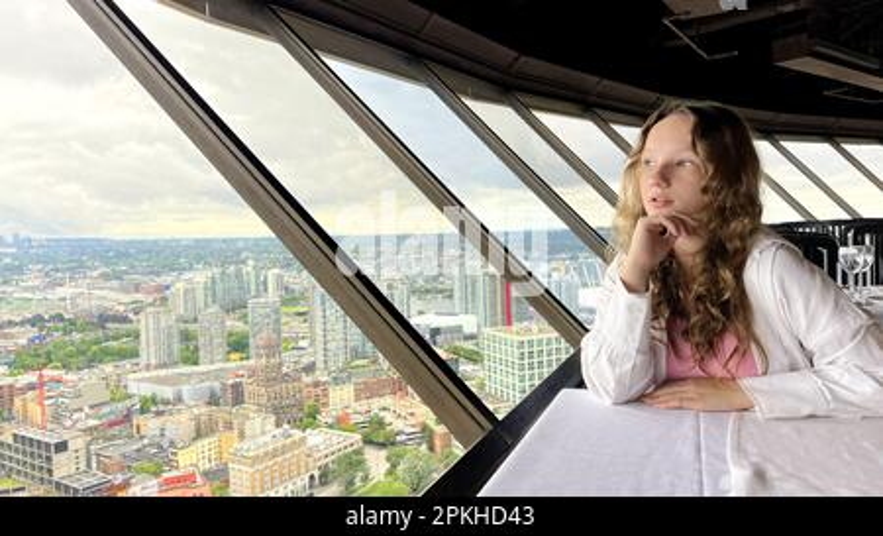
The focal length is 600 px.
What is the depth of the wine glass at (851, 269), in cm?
243.8
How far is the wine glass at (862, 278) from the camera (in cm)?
245.3
